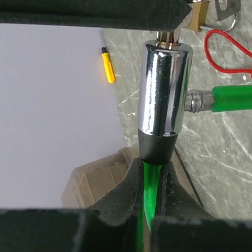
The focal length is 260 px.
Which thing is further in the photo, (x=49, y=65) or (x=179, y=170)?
(x=49, y=65)

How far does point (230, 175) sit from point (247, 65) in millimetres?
182

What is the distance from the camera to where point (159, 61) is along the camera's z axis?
0.342ft

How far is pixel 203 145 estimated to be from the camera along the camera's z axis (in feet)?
1.52

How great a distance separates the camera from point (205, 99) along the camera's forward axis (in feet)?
0.38

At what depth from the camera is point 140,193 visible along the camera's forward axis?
95mm

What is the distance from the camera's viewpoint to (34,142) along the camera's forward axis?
26.58 inches

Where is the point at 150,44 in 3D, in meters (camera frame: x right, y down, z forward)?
(0.010, -0.034, 0.109)

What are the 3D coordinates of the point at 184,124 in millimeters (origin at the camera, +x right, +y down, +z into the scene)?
(116, -3, 506)

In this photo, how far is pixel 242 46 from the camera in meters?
0.34

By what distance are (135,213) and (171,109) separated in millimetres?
53

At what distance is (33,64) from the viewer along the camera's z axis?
0.69m

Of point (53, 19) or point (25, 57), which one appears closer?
point (53, 19)

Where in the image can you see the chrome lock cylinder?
[165, 89]

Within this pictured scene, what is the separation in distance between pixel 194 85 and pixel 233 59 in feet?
0.32

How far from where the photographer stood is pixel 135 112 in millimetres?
677

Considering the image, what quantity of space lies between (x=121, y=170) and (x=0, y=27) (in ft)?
1.47

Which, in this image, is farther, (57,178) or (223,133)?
(57,178)
